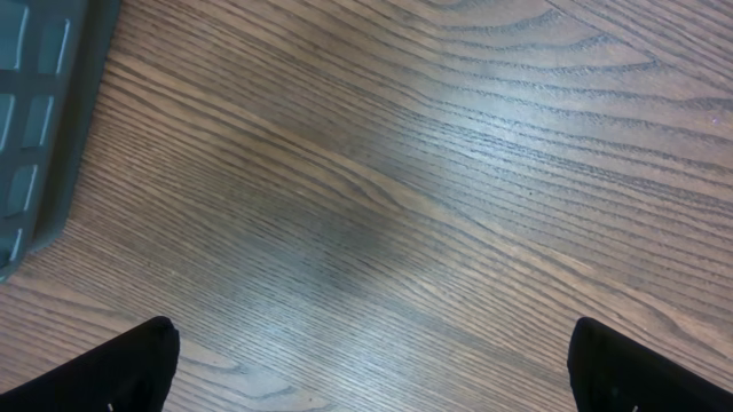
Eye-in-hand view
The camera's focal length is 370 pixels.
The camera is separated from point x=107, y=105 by 22.3 cm.
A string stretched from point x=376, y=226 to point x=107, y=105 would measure 17.9 cm.
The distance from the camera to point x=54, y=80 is 17.6 cm.
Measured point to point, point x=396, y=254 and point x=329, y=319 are 6.4 cm apart.
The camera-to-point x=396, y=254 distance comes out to 23.5 cm.
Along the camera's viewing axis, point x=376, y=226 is 23.2 cm out.
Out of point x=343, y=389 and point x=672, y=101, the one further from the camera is point x=343, y=389.
